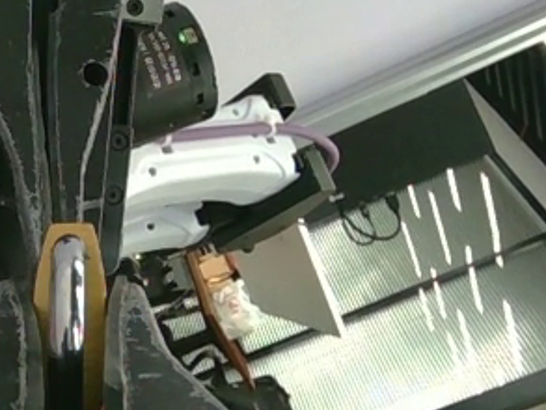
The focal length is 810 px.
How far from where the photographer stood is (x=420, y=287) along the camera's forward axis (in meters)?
4.813

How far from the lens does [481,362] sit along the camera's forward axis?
14.763ft

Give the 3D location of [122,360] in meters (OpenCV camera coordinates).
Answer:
(-0.019, 0.019, 0.099)

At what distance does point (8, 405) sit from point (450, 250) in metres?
4.949

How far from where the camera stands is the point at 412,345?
15.005ft

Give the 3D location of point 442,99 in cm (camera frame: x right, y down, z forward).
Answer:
(20.7, -13.5, 110.3)

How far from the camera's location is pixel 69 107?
0.723 feet

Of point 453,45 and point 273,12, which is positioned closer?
point 273,12

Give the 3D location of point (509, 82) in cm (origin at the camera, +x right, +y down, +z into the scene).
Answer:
(125.5, -67.5, 482.1)

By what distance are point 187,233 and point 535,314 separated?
428.8 cm

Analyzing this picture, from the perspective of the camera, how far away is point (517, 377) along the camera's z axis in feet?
14.588

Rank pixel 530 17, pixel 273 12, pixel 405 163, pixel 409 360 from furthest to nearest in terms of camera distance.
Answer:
pixel 409 360, pixel 405 163, pixel 530 17, pixel 273 12

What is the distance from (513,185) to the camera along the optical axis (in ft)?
16.056

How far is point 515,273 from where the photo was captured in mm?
4744

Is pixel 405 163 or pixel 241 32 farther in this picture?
pixel 405 163

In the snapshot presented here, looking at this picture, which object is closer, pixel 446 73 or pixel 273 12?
pixel 273 12

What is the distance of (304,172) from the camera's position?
21.98 inches

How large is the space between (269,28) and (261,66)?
45 mm

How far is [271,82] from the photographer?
56.6 cm

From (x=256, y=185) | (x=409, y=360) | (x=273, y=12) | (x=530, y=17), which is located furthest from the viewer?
(x=409, y=360)

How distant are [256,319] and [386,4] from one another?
282.2 centimetres

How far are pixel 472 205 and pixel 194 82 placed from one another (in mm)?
4825

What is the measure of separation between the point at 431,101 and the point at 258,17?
33.1cm
